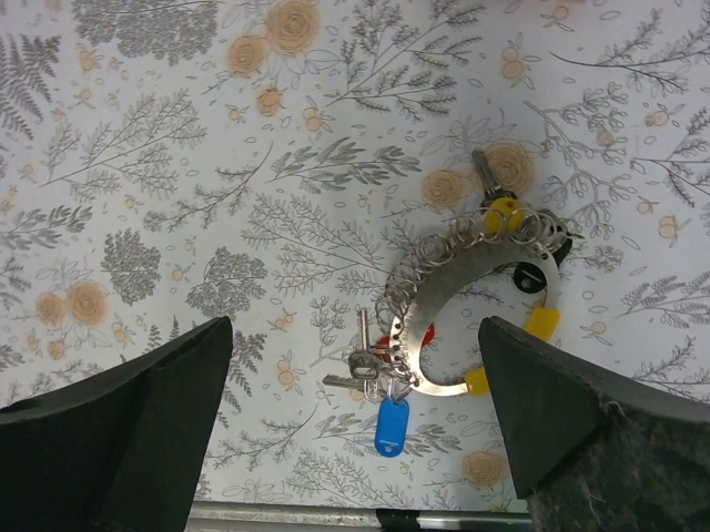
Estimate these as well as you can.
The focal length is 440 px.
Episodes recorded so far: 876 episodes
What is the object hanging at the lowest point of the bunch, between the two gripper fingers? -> A blue key tag
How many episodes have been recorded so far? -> So far, 876 episodes have been recorded.
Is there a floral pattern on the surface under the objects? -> Yes, there is.
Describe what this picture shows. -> A curved metal holder with many small rings, keys and colored tags lies on a white surface with a floral pattern, with two dark gripper fingers in view.
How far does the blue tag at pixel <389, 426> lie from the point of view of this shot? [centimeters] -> Looks like 32.0 centimetres.
